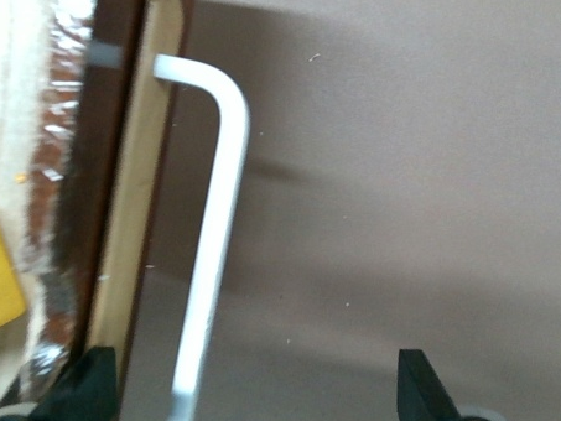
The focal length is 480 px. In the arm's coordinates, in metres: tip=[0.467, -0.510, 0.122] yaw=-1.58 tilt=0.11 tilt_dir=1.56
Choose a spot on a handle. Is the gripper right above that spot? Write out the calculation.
Handle: at (211, 250)
Going straight down, the gripper lands at: (294, 263)
Gap right in the picture ≈ -0.010 m
Gap up in the picture ≈ 0.042 m
Picture right, in the arm's axes = (cos(yaw), sin(yaw)) = (cos(-1.58), sin(-1.58)) = (-0.009, -1.000)
Picture up, in the arm's axes = (-sin(yaw), cos(yaw)) = (1.000, -0.009)
Move = gap right × picture right + gap up × picture up = -0.010 × (-0.009, -1.000) + 0.042 × (1.000, -0.009) = (0.042, 0.010) m
Goal = tip + move = (0.467, -0.510) + (0.042, 0.010) = (0.509, -0.500) m
Distance to move = √(0.042² + 0.010²) = 0.043 m
Lined up (within 0.02 m)? 0.043 ≥ 0.02, so no
